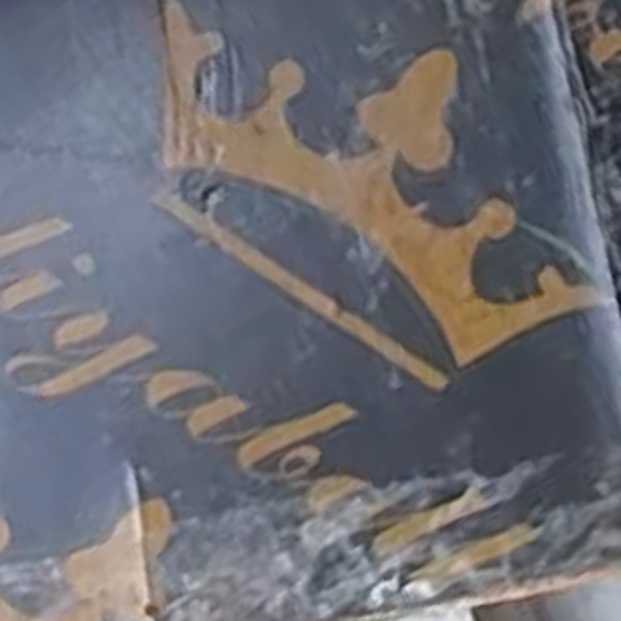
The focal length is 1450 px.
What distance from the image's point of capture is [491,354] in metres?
0.492

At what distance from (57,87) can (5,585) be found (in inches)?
6.41

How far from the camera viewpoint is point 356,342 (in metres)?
0.482

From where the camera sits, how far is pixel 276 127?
1.578 feet

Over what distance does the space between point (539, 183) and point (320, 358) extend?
0.094 m

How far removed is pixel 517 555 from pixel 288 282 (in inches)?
4.70

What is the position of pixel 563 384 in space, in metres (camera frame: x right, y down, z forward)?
(0.085, 0.025, 0.494)

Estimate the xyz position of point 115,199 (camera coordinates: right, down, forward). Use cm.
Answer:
(-6.4, -3.6, 47.3)

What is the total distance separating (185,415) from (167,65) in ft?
0.378

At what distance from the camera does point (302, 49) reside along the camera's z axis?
48.4cm

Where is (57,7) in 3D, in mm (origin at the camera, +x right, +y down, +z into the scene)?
(-83, -100, 473)

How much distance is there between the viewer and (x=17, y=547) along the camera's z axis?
463 millimetres

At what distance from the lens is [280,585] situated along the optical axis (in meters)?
0.477

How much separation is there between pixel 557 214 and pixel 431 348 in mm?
62

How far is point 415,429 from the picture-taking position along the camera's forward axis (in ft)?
1.594

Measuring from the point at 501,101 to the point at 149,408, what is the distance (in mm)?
156

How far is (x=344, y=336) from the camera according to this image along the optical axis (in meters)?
0.482

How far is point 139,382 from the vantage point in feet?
1.551
